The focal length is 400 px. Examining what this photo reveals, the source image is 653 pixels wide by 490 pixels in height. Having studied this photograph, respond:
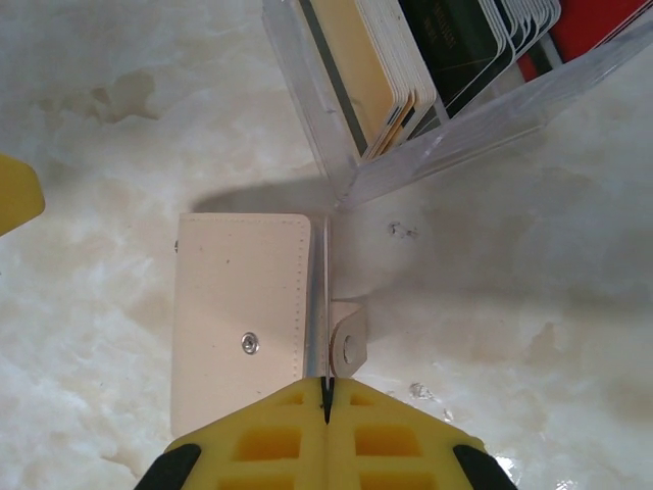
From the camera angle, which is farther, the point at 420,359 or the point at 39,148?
the point at 39,148

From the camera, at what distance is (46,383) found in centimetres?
22.2

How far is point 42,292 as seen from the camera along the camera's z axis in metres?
0.223

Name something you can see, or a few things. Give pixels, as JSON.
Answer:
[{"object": "pale credit card", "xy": [328, 276]}]

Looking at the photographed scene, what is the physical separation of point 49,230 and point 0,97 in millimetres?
87

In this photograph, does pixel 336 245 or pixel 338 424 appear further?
pixel 336 245

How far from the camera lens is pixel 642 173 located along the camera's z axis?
0.515ft

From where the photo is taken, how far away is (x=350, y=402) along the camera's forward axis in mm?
80

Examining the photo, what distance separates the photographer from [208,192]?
0.201 meters

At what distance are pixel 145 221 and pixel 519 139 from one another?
18.3cm

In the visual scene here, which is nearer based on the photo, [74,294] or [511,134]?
[511,134]

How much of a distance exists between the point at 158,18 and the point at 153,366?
0.599 ft

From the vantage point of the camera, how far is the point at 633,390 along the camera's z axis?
0.156 metres

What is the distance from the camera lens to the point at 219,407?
0.165 m

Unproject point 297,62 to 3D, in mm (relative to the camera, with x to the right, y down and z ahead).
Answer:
(-14, -89, 191)

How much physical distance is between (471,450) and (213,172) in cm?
17.4

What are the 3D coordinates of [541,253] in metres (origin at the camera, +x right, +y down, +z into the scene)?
(0.089, 0.002, 0.165)

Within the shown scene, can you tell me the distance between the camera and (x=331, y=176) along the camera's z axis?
0.186 meters
